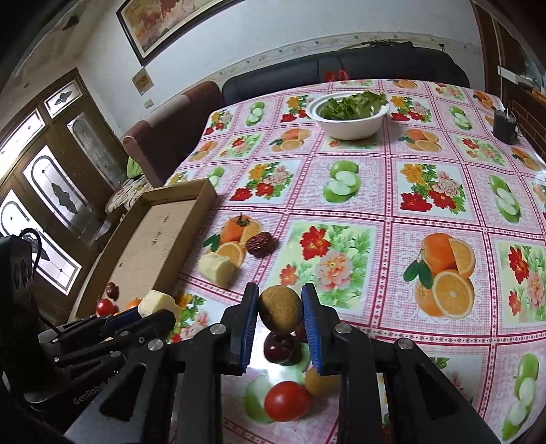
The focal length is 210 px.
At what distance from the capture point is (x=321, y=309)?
9.4 cm

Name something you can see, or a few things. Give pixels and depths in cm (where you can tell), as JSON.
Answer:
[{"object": "brown kiwi", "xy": [280, 313], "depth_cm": 10.7}, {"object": "tomato", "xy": [287, 400], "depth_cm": 11.1}, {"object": "dark plum", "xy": [278, 347], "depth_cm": 14.3}, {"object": "dark cup", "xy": [504, 125]}, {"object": "small yellow fruit", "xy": [316, 379]}]

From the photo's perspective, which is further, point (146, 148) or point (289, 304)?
point (146, 148)

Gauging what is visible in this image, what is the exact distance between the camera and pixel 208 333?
7.6cm

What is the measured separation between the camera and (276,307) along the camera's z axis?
0.11 metres

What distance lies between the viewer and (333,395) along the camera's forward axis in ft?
0.41

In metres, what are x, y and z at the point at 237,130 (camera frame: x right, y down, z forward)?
(-0.105, -0.269, 0.486)

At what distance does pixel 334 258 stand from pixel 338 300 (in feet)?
0.14

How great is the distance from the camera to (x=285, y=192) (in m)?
0.29

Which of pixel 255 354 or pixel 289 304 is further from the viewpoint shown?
pixel 255 354

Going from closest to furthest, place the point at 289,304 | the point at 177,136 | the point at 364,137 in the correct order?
the point at 289,304
the point at 364,137
the point at 177,136

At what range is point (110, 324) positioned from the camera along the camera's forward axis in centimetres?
12.1

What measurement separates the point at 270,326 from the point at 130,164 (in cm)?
281.3

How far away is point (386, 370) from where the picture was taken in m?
0.06

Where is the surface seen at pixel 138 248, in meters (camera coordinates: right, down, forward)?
(-0.255, 0.025, 0.322)

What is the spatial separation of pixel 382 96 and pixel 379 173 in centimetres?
15.9

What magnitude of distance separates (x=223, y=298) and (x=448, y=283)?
22.8 cm

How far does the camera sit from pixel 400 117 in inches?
12.72
